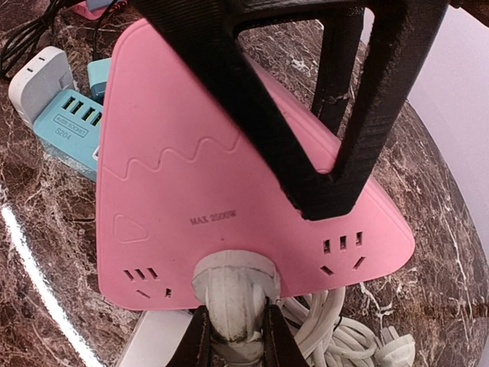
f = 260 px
If the image were cropped to keep only x >= width / 2, would the teal power strip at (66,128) be cut out?
Answer: yes
In the camera's view, which direction should the gripper travel to reach the grey-white adapter, right or left?
Answer: left
If the hand sits mid-frame, which side of it, right or left, has more room to spare because of the teal power strip?
Answer: right
